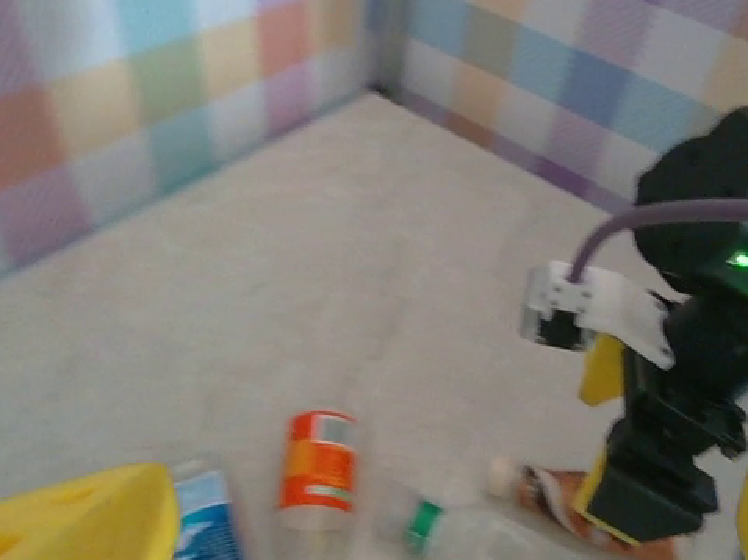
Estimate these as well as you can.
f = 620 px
How far should I advance the hand so its fingertips are level with the orange-label bottle? Answer in a sentence.
=> The forward distance from the fingertips along the gripper's pointing direction to the orange-label bottle is 11.1 in.
Should the hand be moved left or right to match up with the orange-label bottle? Answer in a sentence.
=> To bring the tool in line with the orange-label bottle, nudge it left.
